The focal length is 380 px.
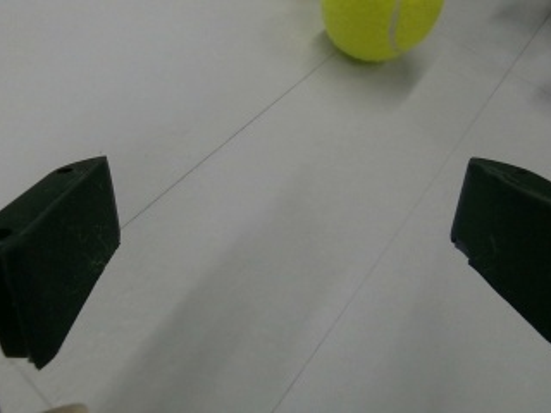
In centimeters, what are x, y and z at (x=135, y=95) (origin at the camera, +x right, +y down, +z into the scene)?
(-7.4, -5.8, 19.4)

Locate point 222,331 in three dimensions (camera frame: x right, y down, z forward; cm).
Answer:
(-2.0, 4.7, 14.1)

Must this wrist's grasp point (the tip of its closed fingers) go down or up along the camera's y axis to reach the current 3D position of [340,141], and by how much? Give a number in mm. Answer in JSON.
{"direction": "up", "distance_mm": 30}

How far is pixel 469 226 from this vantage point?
0.089 metres

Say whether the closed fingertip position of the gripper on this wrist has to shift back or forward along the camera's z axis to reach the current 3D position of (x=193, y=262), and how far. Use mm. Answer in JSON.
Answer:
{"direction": "forward", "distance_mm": 45}

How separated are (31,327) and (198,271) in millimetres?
90

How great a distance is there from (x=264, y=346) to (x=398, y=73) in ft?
0.607

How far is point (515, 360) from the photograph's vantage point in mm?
154

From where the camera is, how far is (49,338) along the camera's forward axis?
0.066 metres

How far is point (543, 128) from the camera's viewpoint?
23.1 cm

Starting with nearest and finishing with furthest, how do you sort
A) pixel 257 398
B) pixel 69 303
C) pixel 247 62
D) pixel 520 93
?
pixel 69 303 → pixel 257 398 → pixel 247 62 → pixel 520 93

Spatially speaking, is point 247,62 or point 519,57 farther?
point 519,57

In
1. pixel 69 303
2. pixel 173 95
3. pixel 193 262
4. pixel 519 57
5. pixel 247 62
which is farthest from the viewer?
pixel 519 57

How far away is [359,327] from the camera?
0.150 m

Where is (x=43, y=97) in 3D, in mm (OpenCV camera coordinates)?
(-118, -56, 184)

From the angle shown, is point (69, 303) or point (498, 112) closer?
point (69, 303)

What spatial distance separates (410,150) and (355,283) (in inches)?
3.40

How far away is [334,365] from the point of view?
0.464ft

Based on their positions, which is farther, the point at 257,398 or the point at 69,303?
the point at 257,398

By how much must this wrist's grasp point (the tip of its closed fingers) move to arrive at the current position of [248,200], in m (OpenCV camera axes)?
(-0.013, 0.002, 0.064)

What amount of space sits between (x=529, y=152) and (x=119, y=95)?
0.231 m

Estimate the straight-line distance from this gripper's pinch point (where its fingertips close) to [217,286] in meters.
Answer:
0.060

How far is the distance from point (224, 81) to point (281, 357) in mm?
146

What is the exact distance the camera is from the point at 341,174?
0.617 feet

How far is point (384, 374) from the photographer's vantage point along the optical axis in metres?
0.143

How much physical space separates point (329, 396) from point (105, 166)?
4.34 inches

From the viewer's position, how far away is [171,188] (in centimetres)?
16.9
